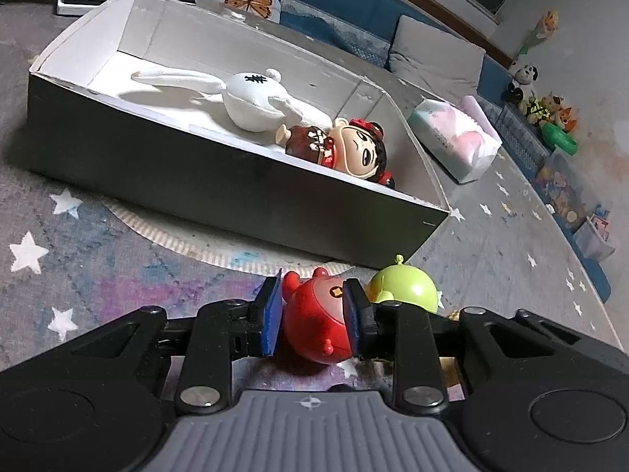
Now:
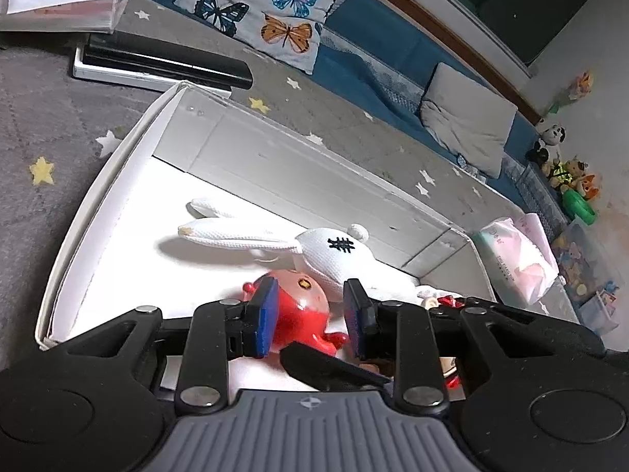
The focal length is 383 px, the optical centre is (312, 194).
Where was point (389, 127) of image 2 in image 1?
[331, 47]
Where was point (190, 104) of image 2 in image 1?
[141, 4]
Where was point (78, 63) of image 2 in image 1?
[60, 3]
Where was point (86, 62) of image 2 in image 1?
[66, 2]
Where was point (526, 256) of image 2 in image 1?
[462, 124]
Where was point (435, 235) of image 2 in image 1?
[350, 88]
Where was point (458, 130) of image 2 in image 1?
[427, 77]
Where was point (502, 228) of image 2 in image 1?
[435, 104]
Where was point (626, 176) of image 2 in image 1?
[602, 104]
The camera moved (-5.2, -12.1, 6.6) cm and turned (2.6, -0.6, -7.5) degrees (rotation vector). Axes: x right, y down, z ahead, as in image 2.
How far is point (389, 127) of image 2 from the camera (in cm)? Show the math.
In image 1: (331, 47)
Lens distortion: too large to triangulate
Depth ≈ 59.7 cm
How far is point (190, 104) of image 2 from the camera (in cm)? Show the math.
In image 1: (141, 4)
Lens distortion: too large to triangulate
Depth ≈ 23.8 cm
